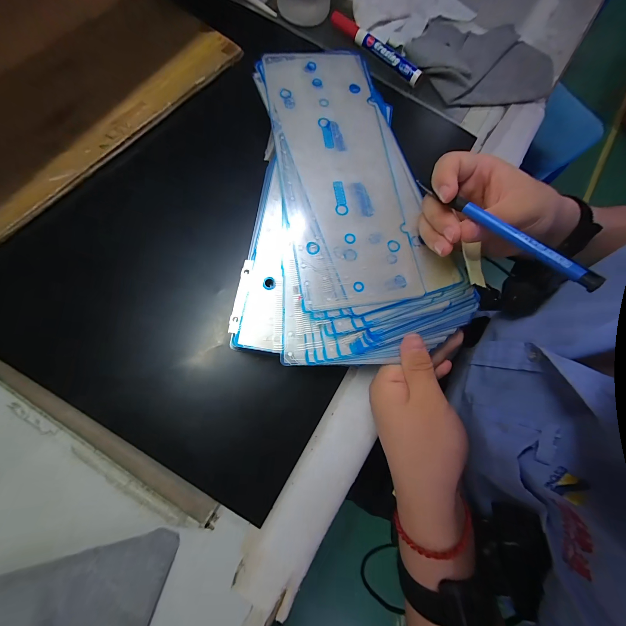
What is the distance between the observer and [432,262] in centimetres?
24.2

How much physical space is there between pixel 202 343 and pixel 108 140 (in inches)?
17.57

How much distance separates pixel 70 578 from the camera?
0.642ft

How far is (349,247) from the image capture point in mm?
237

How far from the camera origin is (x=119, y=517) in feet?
0.708

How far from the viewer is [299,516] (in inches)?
8.71

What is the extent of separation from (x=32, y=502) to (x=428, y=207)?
399 mm

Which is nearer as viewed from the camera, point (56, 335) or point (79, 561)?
point (79, 561)

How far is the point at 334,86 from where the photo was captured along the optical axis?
28.3 cm

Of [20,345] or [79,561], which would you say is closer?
[79,561]

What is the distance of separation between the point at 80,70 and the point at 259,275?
301 millimetres

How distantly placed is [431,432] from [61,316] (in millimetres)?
637

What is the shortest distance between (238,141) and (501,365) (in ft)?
1.625

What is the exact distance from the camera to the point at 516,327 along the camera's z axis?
10.73 inches

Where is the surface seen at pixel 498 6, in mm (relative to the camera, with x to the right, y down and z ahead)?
(305, -504, 442)

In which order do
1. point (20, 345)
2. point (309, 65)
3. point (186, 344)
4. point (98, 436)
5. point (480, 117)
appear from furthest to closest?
point (186, 344) → point (20, 345) → point (480, 117) → point (309, 65) → point (98, 436)

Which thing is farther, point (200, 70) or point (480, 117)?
point (480, 117)

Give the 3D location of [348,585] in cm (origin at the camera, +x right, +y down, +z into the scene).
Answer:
(12.8, 97.8, 96.4)

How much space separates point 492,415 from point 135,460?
30.7 cm

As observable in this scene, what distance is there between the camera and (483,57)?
362 mm

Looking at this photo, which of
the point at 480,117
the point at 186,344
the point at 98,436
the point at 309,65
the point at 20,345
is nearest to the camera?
the point at 98,436

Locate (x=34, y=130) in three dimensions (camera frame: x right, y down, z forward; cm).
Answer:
(-28.0, -18.3, 27.0)

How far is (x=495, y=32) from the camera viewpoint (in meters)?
0.379
